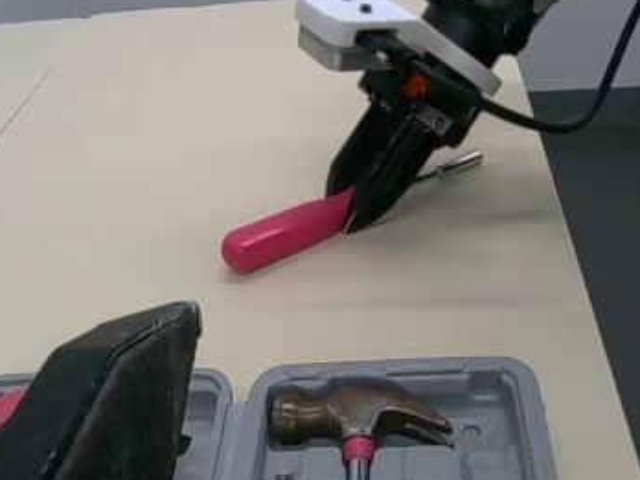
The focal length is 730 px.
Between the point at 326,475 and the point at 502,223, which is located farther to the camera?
the point at 502,223

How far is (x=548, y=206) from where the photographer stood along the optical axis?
406 millimetres

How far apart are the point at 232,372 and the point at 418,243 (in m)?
0.124

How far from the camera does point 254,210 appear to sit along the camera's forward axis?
44.0 cm

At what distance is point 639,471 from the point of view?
27.1 cm

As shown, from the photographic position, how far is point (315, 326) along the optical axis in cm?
35.9

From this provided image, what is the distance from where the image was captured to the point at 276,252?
1.301ft

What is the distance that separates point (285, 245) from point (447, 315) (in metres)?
0.099

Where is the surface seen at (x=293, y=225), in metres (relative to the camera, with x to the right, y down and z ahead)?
(-0.014, -0.008, 0.399)

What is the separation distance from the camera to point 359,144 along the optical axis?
0.394 m

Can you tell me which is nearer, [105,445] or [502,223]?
[105,445]

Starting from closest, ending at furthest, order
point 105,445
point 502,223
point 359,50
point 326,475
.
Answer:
1. point 105,445
2. point 326,475
3. point 359,50
4. point 502,223

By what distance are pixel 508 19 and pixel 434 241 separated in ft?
0.402

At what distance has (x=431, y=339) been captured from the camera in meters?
0.341

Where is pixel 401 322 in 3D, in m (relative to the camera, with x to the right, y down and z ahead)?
(0.040, 0.040, 0.351)

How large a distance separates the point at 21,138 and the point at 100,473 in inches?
20.75

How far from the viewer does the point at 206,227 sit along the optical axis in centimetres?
43.4

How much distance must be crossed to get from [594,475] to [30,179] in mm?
400

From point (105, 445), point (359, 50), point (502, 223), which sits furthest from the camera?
point (502, 223)

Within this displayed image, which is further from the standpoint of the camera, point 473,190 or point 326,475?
point 473,190

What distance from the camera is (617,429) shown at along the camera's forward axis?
0.287 m

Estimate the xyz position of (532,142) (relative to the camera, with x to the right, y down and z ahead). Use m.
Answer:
(0.136, -0.063, 0.457)

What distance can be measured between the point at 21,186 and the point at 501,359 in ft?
1.142
